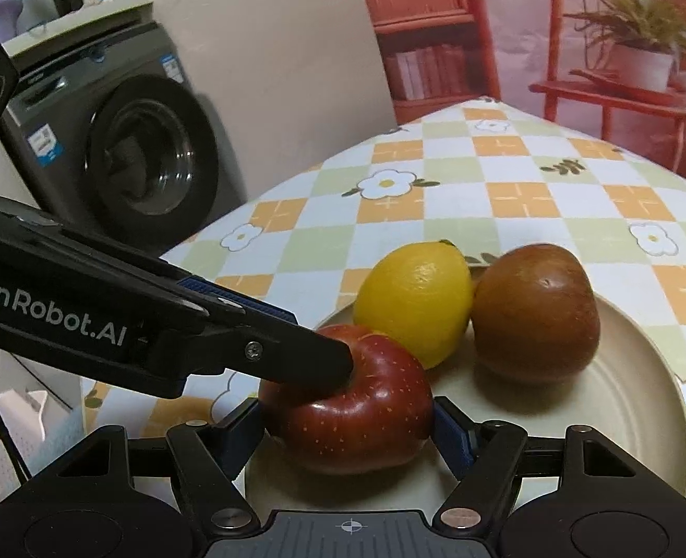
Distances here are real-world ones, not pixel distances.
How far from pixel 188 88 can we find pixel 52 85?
0.500m

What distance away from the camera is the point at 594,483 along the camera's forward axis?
55 mm

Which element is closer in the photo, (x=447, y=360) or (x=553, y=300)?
(x=553, y=300)

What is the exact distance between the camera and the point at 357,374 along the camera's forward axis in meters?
0.124

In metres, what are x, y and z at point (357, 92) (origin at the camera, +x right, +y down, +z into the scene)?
(0.038, -0.527, 1.011)

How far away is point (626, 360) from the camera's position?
14.9 centimetres

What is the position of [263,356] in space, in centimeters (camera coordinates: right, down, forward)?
(-2.2, 2.1, 10.4)

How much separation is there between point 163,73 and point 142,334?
1.182 metres

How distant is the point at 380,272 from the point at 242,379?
4.29 inches

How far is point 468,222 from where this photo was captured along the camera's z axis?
0.926 feet

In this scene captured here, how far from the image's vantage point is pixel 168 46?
0.955m

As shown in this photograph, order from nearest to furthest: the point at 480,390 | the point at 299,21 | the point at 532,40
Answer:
the point at 480,390 → the point at 532,40 → the point at 299,21

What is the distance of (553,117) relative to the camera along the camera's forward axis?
647 millimetres

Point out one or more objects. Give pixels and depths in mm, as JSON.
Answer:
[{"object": "washing machine", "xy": [146, 146], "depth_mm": 995}, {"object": "yellow lemon", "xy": [414, 295], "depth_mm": 165}, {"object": "brownish apple", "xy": [537, 313], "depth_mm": 140}, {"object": "red apple", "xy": [349, 402], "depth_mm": 117}, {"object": "beige plate", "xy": [641, 397], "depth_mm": 135}]

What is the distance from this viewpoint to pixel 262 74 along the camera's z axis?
1.031 meters

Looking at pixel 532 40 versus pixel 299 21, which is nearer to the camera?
pixel 532 40

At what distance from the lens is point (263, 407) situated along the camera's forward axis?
0.124 meters

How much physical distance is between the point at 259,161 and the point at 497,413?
4.002 ft
